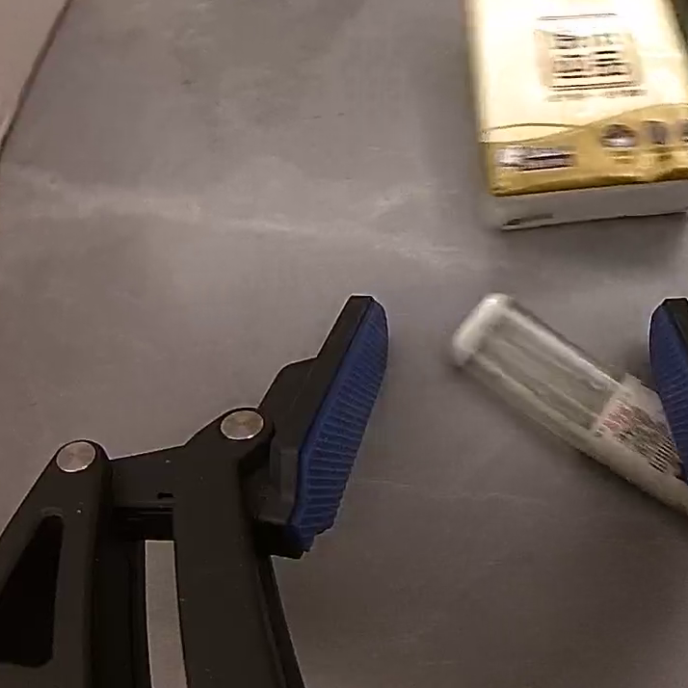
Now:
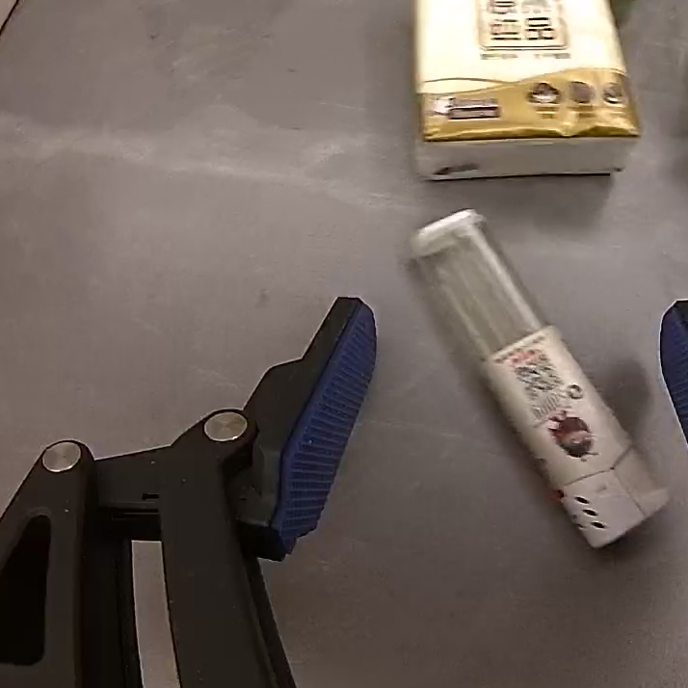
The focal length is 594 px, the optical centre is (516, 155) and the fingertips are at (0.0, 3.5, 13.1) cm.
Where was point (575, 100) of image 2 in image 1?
[653, 142]
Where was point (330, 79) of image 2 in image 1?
[382, 122]
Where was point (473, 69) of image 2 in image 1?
[541, 113]
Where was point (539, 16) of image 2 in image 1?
[606, 50]
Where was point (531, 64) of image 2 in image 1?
[602, 103]
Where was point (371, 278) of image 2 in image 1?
[436, 337]
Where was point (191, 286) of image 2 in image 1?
[249, 353]
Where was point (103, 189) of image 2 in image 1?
[147, 250]
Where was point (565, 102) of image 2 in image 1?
[642, 145]
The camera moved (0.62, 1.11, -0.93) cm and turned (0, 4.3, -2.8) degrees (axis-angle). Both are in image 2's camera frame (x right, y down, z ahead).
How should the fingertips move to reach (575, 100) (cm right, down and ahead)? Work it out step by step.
Same point in image 1: (653, 142)
Lens distortion: small
Corrected for the turn = (653, 142) rotated by (0, -4.3, 2.8) degrees = (607, 148)
Disparity in y = 148 - 100 = 48 px
Pixels from centre = 148 - 155 = -7 px
Depth = (focal length · move down - pixels from centre · move ahead) / disparity = (594 · 1.11 - (-7) · (-0.93)) / 48 = (659.34 - 6.51) / 48 = 652.83 / 48 = 13.6 cm
Right of the camera = (x - centre x) · depth / focal length = (575 - 516) · 13.6 / 594 = 1.4 cm
Down from the camera = (y - centre y) · depth / focal length = (100 - 155) · 13.6 / 594 = -1.3 cm
Offset = (right, down, depth) - fingertips = (1.4, -1.3, 13.6) - (0.0, 3.5, 13.1) = (1.4, -4.8, 0.5) cm
Between the fingers? no
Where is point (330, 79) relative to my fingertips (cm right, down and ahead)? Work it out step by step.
Same point in image 1: (382, 122)
Lens distortion: small
Corrected for the turn = (382, 122) rotated by (0, -4.3, 2.8) degrees = (336, 114)
Disparity in y = 114 - 79 = 35 px
Pixels from centre = 114 - 155 = -41 px
Depth = (focal length · move down - pixels from centre · move ahead) / disparity = (594 · 1.11 - (-41) · (-0.93)) / 35 = (659.34 - 38.13) / 35 = 621.21 / 35 = 17.7 cm
Right of the camera ≈ -5.8 cm
Down from the camera ≈ -2.4 cm
Offset = (right, down, depth) - fingertips = (-5.8, -2.4, 17.7) - (0.0, 3.5, 13.1) = (-5.8, -5.9, 4.6) cm
Between the fingers? no
